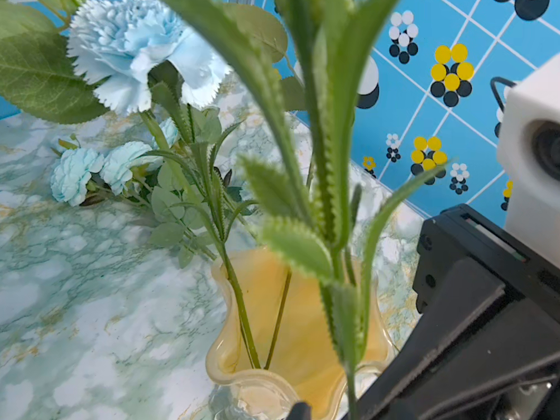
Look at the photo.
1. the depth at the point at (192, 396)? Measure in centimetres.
Approx. 44.7 centimetres
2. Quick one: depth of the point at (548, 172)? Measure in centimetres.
Approx. 9.0 centimetres
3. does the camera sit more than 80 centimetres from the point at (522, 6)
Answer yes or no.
No
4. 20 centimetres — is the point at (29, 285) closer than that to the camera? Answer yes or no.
No
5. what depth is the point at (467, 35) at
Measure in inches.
Approx. 22.8 inches
